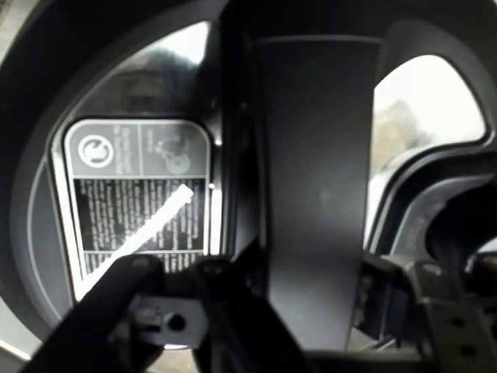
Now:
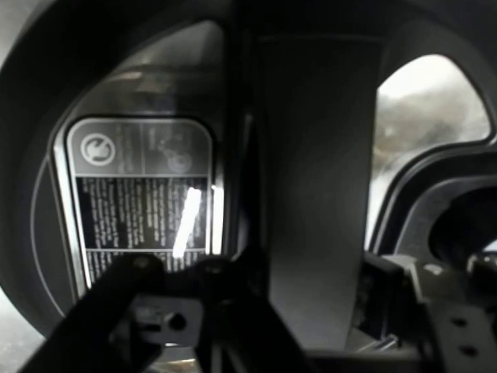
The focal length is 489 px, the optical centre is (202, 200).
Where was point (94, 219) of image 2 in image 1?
moved
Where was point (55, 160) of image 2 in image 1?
moved
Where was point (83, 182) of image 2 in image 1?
moved
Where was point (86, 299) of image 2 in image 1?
on the gripper
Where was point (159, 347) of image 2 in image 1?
on the gripper
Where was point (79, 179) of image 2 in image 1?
moved
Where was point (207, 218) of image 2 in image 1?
moved
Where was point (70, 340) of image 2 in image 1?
on the gripper
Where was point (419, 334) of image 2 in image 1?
on the gripper
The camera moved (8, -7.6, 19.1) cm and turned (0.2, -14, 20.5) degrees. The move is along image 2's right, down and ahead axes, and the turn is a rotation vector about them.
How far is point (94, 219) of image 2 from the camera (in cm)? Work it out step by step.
Same point in image 1: it moved, so can't triangulate
Depth ≈ 16.5 cm
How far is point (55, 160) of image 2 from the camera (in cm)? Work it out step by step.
Same point in image 1: it moved, so can't triangulate
Depth ≈ 15.6 cm
